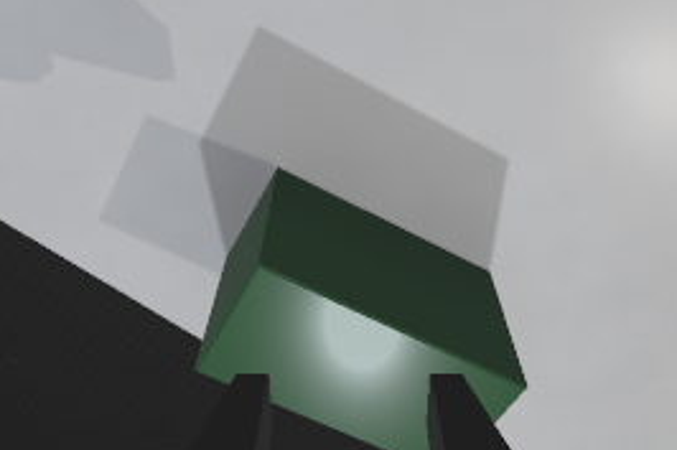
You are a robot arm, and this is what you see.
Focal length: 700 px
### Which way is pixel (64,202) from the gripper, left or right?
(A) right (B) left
B

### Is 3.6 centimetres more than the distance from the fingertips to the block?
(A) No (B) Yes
A

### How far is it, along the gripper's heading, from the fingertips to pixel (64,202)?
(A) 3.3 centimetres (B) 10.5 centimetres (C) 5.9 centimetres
B

